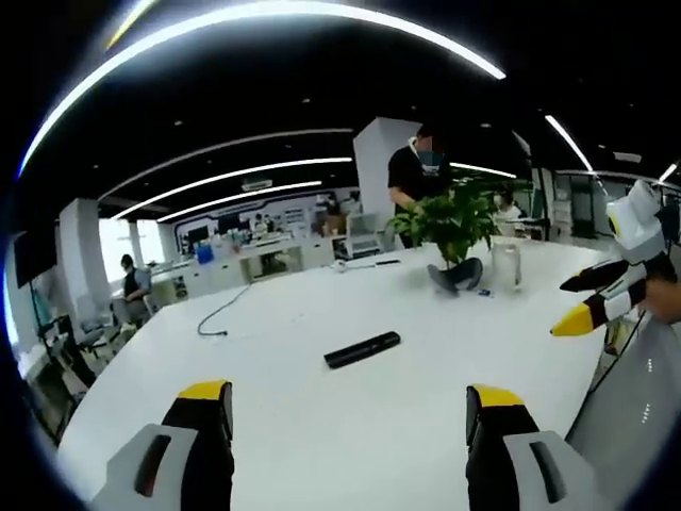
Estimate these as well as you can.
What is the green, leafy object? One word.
Plant
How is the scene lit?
Bright linear ceiling lights illuminate the room against a dark ceiling.
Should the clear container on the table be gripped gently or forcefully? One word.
Gently
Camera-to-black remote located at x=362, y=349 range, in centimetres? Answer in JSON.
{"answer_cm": 39.6}
